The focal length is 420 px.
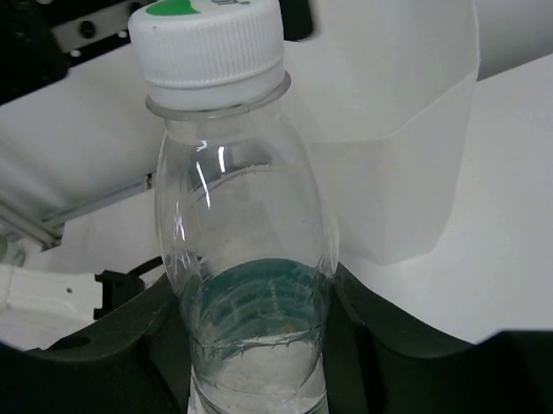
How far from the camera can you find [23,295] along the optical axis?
1.364 ft

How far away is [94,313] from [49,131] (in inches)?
15.18

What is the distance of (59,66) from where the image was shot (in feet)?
0.475

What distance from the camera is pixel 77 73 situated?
2.017ft

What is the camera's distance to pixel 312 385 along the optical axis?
10.5cm

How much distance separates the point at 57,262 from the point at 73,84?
1.109 ft

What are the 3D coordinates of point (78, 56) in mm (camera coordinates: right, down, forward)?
(-76, -58, 156)

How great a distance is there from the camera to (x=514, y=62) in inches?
29.79

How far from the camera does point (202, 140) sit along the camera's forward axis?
0.085 meters

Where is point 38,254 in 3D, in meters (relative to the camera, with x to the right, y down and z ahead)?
(-0.468, 0.094, 0.797)

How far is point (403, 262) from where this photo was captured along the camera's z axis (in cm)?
54.3

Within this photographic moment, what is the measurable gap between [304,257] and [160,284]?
0.134 ft

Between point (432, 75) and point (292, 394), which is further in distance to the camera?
point (432, 75)

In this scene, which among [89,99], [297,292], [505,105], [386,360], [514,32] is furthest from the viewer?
[514,32]

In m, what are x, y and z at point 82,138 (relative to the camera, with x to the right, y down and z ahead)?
(-0.341, -0.121, 0.714)

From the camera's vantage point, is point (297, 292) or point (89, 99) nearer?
point (297, 292)

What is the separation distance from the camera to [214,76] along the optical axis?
0.075 metres

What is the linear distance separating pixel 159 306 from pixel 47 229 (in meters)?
0.830

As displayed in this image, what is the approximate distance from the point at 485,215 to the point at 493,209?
0.54 inches

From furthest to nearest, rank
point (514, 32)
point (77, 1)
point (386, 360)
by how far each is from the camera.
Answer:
point (514, 32) > point (77, 1) > point (386, 360)

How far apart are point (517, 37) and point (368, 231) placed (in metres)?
0.525

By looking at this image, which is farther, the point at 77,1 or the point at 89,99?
the point at 89,99

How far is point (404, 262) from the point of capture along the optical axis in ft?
1.779
